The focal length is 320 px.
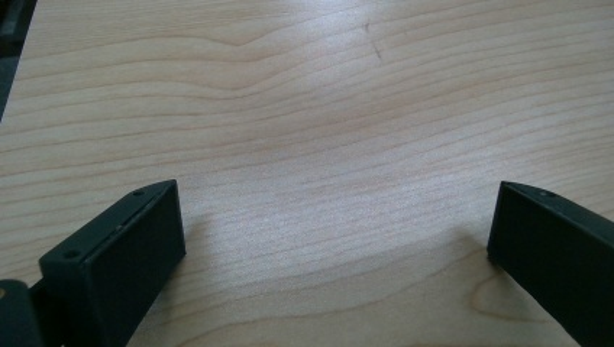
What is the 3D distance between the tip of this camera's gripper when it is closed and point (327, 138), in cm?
2.1

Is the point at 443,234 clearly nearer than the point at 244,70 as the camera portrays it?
Yes

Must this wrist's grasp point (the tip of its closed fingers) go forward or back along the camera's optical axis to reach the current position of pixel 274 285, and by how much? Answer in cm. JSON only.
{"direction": "back", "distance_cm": 1.9}

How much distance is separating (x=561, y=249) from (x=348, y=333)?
0.056 metres

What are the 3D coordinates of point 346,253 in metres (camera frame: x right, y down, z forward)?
(0.012, 0.025, 0.099)

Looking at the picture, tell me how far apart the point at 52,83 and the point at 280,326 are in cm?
13.3

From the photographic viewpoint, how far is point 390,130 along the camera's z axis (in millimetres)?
118

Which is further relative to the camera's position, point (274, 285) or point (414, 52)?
point (414, 52)

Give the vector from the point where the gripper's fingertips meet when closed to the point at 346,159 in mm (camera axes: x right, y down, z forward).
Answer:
(5, -12, -1)

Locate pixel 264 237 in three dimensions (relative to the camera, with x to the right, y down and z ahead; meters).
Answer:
(-0.014, 0.021, 0.101)

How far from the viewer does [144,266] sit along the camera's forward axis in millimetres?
68

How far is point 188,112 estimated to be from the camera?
0.399 ft

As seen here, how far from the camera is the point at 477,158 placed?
11.3cm

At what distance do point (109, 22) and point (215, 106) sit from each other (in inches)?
2.91

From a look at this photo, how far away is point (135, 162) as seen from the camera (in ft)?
0.369

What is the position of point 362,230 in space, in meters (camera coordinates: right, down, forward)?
(0.018, 0.018, 0.102)

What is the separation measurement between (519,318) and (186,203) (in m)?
0.109

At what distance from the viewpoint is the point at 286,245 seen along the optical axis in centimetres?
10.0

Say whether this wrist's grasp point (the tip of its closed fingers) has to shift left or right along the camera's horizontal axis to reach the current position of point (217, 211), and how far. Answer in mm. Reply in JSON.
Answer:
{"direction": "left", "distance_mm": 39}

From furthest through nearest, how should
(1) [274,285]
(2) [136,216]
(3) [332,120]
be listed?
(3) [332,120], (1) [274,285], (2) [136,216]

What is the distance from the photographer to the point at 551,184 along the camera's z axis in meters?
0.109

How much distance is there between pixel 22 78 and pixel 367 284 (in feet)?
0.520

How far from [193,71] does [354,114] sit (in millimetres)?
69

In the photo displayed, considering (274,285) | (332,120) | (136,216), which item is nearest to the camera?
(136,216)

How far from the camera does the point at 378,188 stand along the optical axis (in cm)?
10.8

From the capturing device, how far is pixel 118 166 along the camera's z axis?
4.40 inches

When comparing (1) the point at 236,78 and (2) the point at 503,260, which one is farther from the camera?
(1) the point at 236,78
